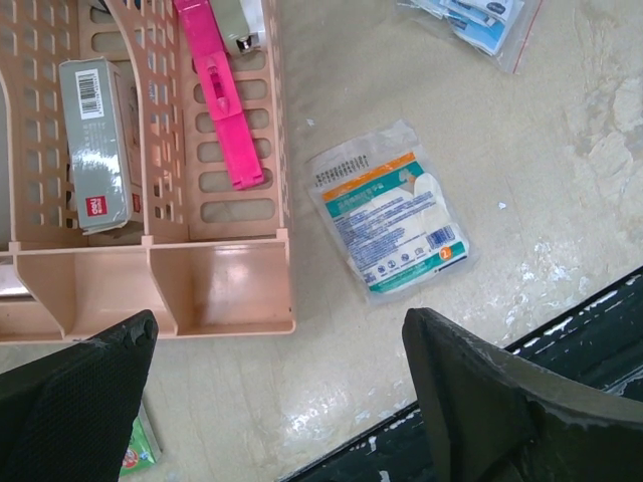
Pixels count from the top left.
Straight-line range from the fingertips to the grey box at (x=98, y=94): 8.9 inches.
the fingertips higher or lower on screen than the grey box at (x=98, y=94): Lower.
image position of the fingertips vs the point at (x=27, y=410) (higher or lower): Higher.
